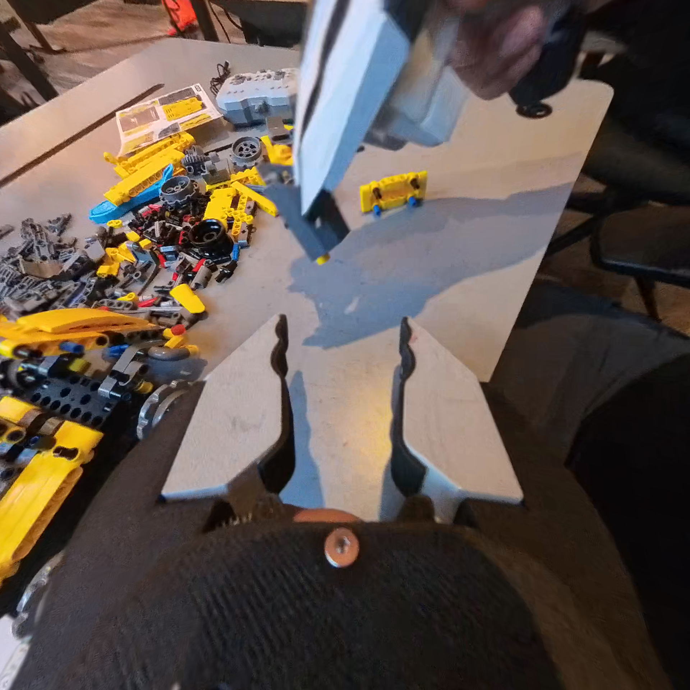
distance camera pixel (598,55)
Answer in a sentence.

Pixel (598,55) sits about 550 millimetres away.

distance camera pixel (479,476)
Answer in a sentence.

Pixel (479,476) sits about 65 millimetres away.

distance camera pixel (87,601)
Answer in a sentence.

Pixel (87,601) sits about 47 millimetres away.

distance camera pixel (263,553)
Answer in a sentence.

Pixel (263,553) sits about 49 millimetres away.

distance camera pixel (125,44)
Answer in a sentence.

Pixel (125,44) sits about 2626 millimetres away.

